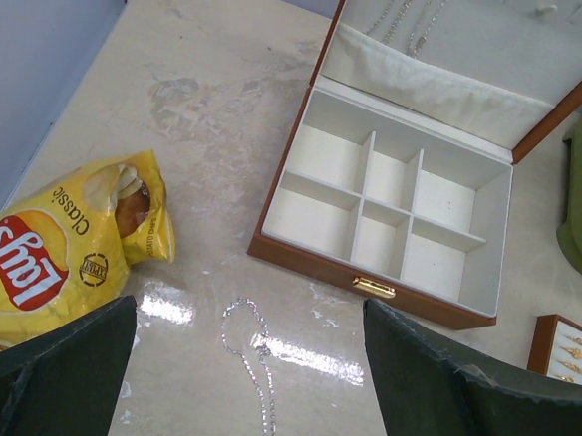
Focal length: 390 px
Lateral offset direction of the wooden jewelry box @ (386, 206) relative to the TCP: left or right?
For the wooden jewelry box @ (386, 206), it's right.
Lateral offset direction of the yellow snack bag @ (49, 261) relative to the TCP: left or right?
For the yellow snack bag @ (49, 261), it's left.
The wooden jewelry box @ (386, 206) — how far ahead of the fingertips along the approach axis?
That'd be 21 cm.
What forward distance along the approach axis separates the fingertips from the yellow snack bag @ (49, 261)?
Around 10 cm forward.
